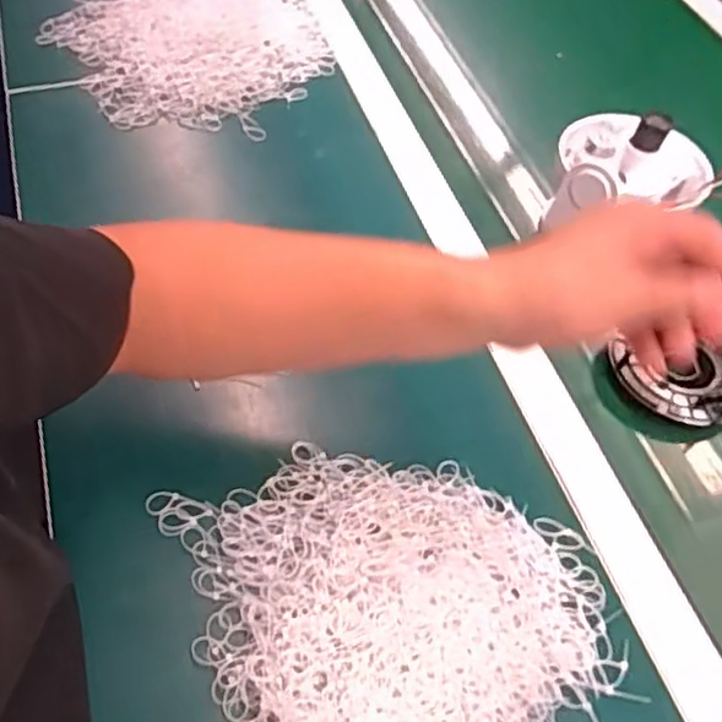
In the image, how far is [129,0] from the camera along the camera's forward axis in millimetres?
783

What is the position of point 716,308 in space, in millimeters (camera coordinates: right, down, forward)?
(176, -25, 411)

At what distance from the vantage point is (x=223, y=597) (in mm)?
437

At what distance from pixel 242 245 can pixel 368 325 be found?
7.9cm

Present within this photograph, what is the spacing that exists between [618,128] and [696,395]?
0.775 ft

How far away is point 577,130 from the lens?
2.108 ft

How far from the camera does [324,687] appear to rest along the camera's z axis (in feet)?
1.302

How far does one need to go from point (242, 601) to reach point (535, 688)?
0.173 metres

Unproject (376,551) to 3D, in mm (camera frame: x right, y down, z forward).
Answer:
(6, 118, 451)

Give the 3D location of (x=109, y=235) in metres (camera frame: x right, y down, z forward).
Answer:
(-0.144, -0.070, 0.396)

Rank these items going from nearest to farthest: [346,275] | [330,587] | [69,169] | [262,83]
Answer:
[346,275] → [330,587] → [69,169] → [262,83]

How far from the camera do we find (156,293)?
382mm

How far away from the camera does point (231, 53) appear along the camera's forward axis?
75.6 cm

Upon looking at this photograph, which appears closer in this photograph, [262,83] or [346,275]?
[346,275]

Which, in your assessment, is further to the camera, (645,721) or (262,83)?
(262,83)

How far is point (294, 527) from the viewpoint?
0.466 meters

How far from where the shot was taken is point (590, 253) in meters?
0.392

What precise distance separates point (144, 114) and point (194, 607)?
0.486 m

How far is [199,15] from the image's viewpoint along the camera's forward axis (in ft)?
2.555

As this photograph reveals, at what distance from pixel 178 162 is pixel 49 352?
1.384 ft

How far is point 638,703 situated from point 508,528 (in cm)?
11.8

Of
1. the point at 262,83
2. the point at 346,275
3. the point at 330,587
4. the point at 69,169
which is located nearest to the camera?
the point at 346,275
